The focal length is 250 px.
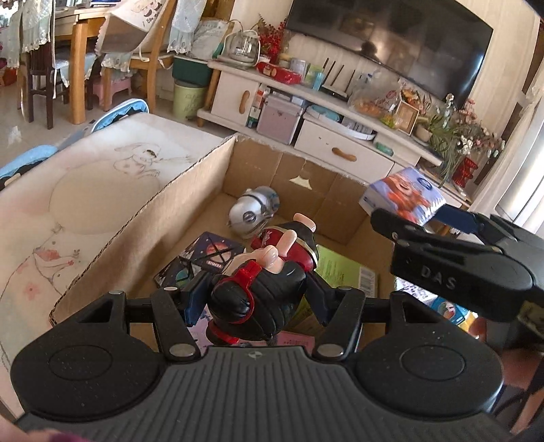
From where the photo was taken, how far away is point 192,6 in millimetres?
1020

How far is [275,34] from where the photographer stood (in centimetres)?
118.6

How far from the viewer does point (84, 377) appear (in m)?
0.04

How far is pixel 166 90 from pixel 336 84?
1.19 meters

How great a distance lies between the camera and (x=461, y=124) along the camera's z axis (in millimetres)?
1031

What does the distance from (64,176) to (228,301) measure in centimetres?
35.0

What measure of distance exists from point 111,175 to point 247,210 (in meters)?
0.22

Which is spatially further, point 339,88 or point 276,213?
point 339,88

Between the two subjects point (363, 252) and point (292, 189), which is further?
point (292, 189)

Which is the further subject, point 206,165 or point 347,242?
point 347,242

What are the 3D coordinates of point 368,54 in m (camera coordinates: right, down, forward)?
(0.610, -0.895, 1.093)

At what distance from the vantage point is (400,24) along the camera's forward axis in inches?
35.72

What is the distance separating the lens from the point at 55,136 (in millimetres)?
1058

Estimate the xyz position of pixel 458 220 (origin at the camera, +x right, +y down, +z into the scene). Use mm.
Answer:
(167, 5, 160)

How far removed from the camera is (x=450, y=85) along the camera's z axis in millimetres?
979

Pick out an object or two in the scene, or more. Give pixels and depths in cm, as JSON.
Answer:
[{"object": "open cardboard box", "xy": [163, 210], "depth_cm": 19.6}, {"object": "green pack", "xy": [343, 272], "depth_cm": 19.4}, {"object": "dark printed box", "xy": [204, 261], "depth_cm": 19.8}, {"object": "silver helmet toy", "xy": [252, 214], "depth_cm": 26.8}, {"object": "rabbit-print cover", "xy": [102, 190], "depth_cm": 29.5}]

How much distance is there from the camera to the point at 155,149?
1.306 ft

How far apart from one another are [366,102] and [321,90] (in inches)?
11.41
